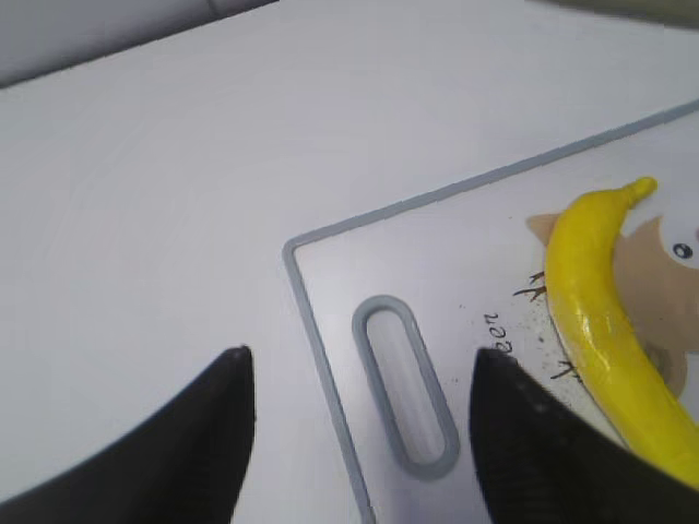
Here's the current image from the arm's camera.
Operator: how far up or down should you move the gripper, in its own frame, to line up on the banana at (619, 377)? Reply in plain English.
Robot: Move the gripper 0.100 m down.
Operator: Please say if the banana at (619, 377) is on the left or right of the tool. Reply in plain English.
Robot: I'd say right.
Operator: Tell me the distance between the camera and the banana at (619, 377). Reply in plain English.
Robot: That's 0.298 m.
